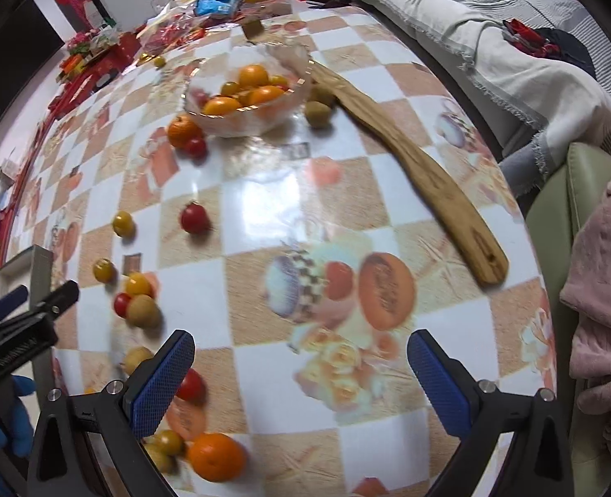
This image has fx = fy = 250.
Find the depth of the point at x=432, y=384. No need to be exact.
Roughly 8 cm from the viewpoint.
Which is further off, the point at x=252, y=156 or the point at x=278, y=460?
Looks like the point at x=252, y=156.
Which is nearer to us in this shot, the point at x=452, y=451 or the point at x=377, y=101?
It looks like the point at x=452, y=451 is nearer.
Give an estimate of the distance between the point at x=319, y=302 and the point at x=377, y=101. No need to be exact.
About 20 cm.
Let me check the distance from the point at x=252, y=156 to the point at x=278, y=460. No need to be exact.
~24 cm
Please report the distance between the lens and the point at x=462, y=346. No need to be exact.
Approximately 14 cm.
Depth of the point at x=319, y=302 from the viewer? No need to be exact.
17 cm from the camera.
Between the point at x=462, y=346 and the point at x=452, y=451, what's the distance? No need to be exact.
roughly 8 cm
